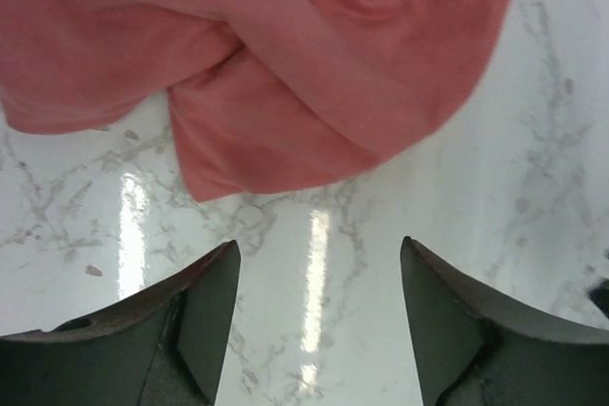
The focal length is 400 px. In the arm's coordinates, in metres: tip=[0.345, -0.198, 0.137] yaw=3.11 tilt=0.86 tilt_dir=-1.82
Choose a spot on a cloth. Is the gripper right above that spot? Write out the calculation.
Cloth: at (302, 69)
Spot straight below the gripper: (276, 221)
Error right in the picture ≈ 0.005 m
Error up in the picture ≈ 0.084 m
Picture right, in the arm's axes = (cos(yaw), sin(yaw)) = (cos(3.11), sin(3.11)) = (-1.000, 0.032)
Picture up, in the arm's axes = (-sin(yaw), cos(yaw)) = (-0.032, -1.000)
Move = error right * picture right + error up * picture up = 0.005 * (-1.000, 0.032) + 0.084 * (-0.032, -1.000) = (-0.008, -0.084) m
Target = tip + move = (0.345, -0.198) + (-0.008, -0.084) = (0.337, -0.282) m
Distance to move = sqrt((-0.008)^2 + (-0.084)^2) = 0.084 m
Lined up (within 0.02 m)? 0.084 >= 0.02, so no
